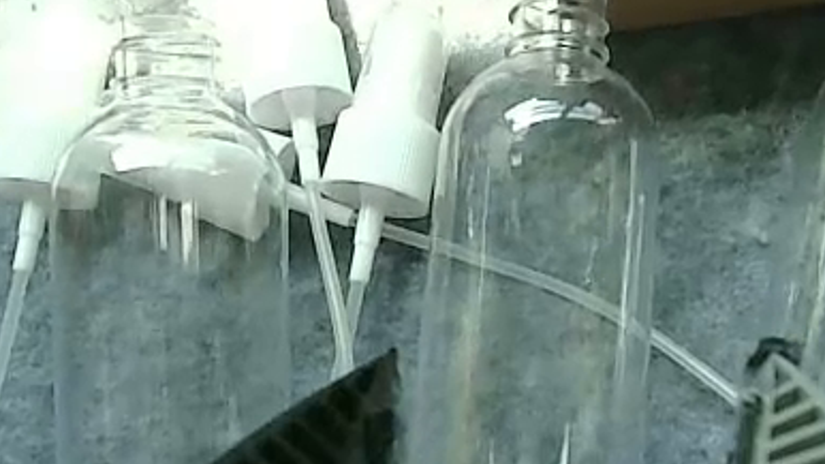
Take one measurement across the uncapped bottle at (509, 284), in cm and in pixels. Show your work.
True size ≈ 4.7 cm
Edges: (426, 280), (652, 292)
Size in pixels = sqrt((652 - 426)^2 + (292 - 280)^2) = 226 px
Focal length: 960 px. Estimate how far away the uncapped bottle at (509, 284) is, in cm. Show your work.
Depth = focal length * true size / size in pixels = 960 * 4.7 / 226 = 20.0 cm
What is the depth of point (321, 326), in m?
0.207
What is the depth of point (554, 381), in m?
0.198
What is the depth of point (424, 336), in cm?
20.4
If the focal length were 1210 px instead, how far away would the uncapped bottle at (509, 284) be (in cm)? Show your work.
Depth = focal length * true size / size in pixels = 1210 * 4.7 / 226 = 25.2 cm
